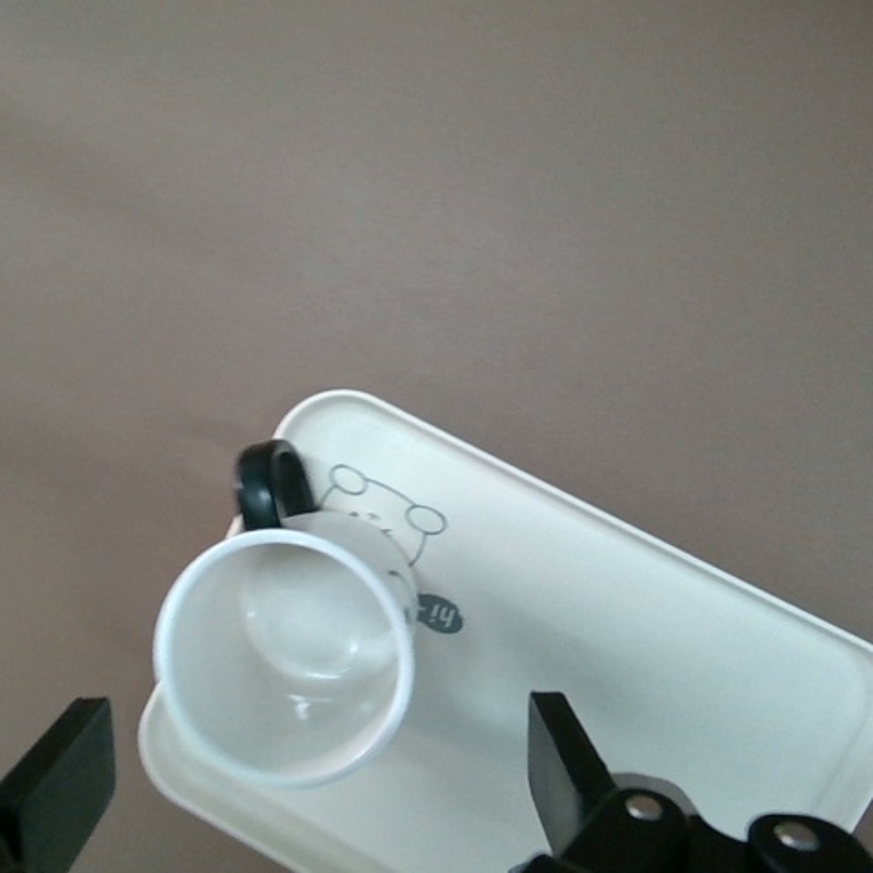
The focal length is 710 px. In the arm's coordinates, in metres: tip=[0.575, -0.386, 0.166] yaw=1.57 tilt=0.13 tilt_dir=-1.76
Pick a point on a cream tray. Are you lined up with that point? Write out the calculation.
Cream tray: at (655, 628)
Spot straight below the gripper: (381, 581)
Gap right in the picture ≈ 0.120 m
Gap up in the picture ≈ -0.035 m
Picture right, in the arm's axes = (cos(yaw), sin(yaw)) = (cos(1.57), sin(1.57)) = (0.001, 1.000)
Picture up, in the arm's axes = (-sin(yaw), cos(yaw)) = (-1.000, 0.001)
Move = gap right × picture right + gap up × picture up = 0.120 × (0.001, 1.000) + (-0.035) × (-1.000, 0.001) = (0.035, 0.120) m
Goal = tip + move = (0.575, -0.386) + (0.035, 0.120) = (0.610, -0.266) m
Distance to move = √(0.035² + 0.120²) = 0.125 m
Lined up (within 0.02 m)? 0.125 ≥ 0.02, so no
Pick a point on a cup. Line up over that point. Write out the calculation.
Cup: at (288, 657)
Spot straight below the gripper: (381, 581)
Gap right in the picture ≈ -0.053 m
Gap up in the picture ≈ -0.053 m
Picture right, in the arm's axes = (cos(yaw), sin(yaw)) = (cos(1.57), sin(1.57)) = (0.001, 1.000)
Picture up, in the arm's axes = (-sin(yaw), cos(yaw)) = (-1.000, 0.001)
Move = gap right × picture right + gap up × picture up = -0.053 × (0.001, 1.000) + (-0.053) × (-1.000, 0.001) = (0.053, -0.053) m
Goal = tip + move = (0.575, -0.386) + (0.053, -0.053) = (0.628, -0.439) m
Distance to move = √(0.053² + (-0.053)²) = 0.075 m
Already lined up (within 0.02 m)? 0.075 ≥ 0.02, so no
